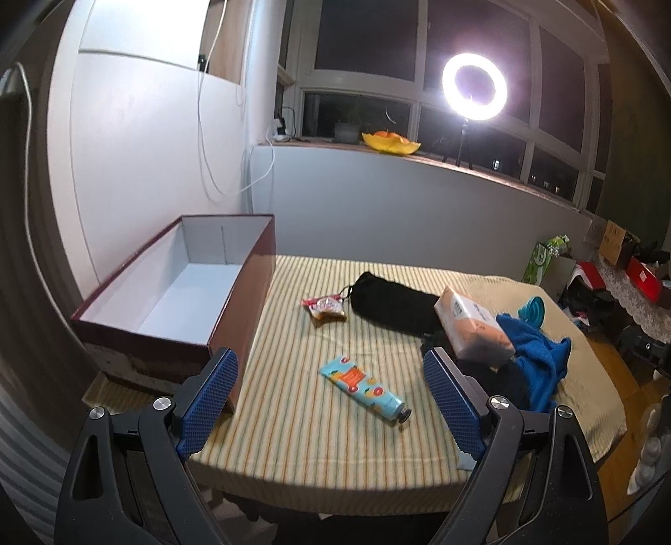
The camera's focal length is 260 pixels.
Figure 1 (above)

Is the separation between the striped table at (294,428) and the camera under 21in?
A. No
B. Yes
B. Yes
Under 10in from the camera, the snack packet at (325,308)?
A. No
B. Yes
A. No
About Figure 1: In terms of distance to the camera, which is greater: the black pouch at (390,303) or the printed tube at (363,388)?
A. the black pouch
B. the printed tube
A. the black pouch
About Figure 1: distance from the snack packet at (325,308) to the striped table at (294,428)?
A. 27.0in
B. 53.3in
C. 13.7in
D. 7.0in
D. 7.0in
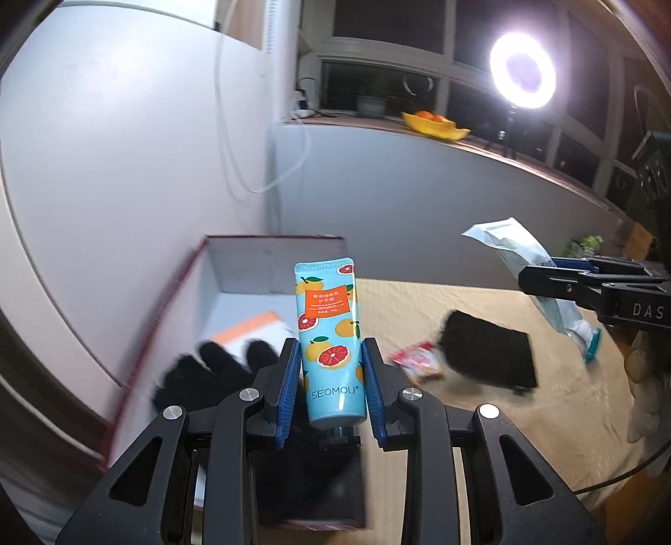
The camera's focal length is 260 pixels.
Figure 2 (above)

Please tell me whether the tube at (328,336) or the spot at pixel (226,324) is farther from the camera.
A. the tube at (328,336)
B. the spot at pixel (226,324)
B. the spot at pixel (226,324)
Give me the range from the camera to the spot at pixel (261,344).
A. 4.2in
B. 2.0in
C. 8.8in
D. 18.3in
C. 8.8in
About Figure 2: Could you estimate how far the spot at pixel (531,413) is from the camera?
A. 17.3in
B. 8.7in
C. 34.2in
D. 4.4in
B. 8.7in
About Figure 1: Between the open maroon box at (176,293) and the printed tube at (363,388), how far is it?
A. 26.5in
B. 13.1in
B. 13.1in
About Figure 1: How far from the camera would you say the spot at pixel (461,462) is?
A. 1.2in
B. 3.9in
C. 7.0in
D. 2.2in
C. 7.0in
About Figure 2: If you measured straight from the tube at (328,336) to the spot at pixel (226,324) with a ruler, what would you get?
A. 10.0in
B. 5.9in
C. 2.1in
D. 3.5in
A. 10.0in
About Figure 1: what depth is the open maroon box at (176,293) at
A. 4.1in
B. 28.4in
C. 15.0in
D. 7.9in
C. 15.0in
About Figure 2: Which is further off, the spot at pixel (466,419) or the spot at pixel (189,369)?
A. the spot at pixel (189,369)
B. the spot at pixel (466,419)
A. the spot at pixel (189,369)
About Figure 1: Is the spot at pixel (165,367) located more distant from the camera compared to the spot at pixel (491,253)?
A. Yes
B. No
B. No
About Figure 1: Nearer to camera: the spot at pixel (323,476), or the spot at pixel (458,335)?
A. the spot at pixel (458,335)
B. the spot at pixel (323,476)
B. the spot at pixel (323,476)
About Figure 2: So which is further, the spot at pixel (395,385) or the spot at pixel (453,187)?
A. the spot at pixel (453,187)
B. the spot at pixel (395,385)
A. the spot at pixel (453,187)
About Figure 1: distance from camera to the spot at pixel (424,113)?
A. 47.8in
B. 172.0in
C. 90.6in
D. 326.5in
A. 47.8in
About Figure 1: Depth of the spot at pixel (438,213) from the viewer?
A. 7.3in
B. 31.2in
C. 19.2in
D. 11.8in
B. 31.2in
